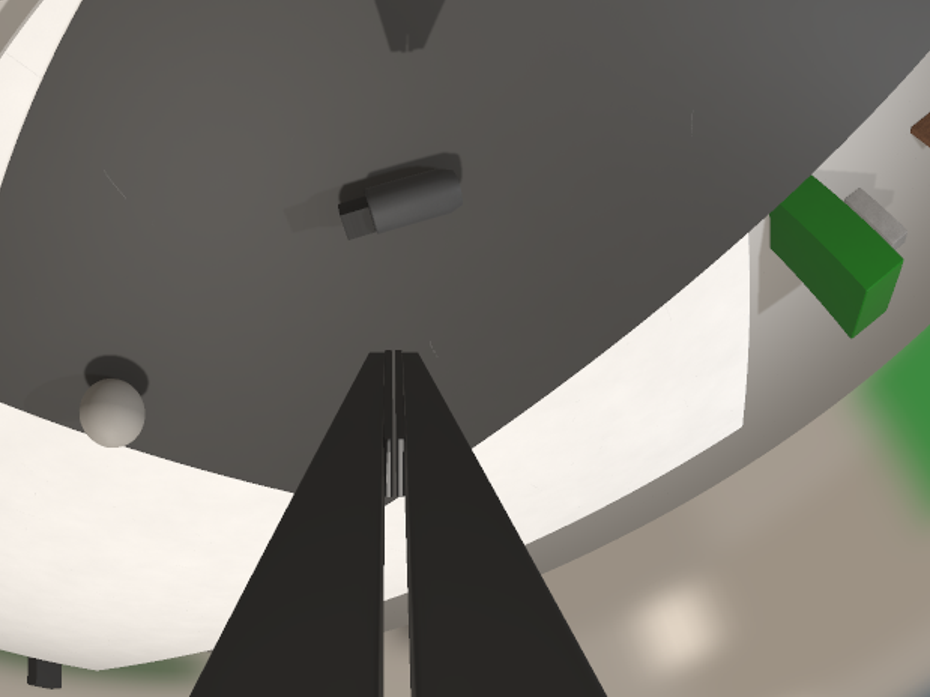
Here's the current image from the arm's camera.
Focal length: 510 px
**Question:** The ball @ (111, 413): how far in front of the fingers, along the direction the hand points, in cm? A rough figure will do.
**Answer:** 9 centimetres

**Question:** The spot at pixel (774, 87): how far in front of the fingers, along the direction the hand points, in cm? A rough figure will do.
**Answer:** 14 centimetres

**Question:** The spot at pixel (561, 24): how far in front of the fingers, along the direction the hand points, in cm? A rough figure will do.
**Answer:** 11 centimetres

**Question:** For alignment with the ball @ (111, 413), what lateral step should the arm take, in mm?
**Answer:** 151 millimetres to the left

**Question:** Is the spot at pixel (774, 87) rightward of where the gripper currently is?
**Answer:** yes

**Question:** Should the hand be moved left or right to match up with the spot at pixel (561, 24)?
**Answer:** right

